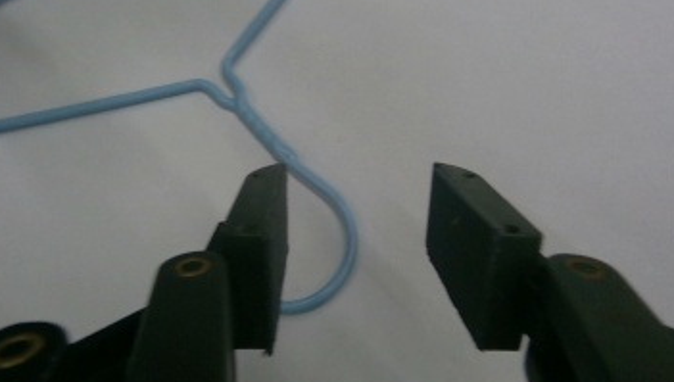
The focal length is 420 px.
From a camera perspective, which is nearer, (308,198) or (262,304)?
(262,304)

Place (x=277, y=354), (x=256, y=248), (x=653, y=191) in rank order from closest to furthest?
(x=256, y=248)
(x=277, y=354)
(x=653, y=191)

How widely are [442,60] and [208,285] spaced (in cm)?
15.1

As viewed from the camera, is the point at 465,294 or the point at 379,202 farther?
the point at 379,202

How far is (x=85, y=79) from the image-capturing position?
170mm

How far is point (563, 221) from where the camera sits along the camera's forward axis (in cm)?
15.7

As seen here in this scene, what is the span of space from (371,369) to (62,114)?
15.4 cm

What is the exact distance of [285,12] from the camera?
0.613ft

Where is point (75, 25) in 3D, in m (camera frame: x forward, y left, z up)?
(0.180, 0.118, 0.074)

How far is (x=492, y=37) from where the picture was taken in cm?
18.6

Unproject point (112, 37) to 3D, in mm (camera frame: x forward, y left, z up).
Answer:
(179, 100, 68)

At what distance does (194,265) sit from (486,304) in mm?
52

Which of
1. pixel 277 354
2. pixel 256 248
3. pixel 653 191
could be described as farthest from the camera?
pixel 653 191

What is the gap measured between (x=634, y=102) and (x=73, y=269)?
0.228 meters

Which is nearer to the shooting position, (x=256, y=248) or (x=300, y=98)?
(x=256, y=248)

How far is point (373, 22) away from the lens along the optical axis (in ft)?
0.614

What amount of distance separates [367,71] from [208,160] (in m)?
0.076

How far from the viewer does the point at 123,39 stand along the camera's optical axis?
0.178 meters

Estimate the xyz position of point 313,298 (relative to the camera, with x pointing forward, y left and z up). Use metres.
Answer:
(0.142, 0.008, -0.036)

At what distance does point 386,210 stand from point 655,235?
0.098m

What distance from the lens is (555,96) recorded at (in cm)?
17.6

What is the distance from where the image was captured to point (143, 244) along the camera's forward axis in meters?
0.147

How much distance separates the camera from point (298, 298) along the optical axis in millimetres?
143
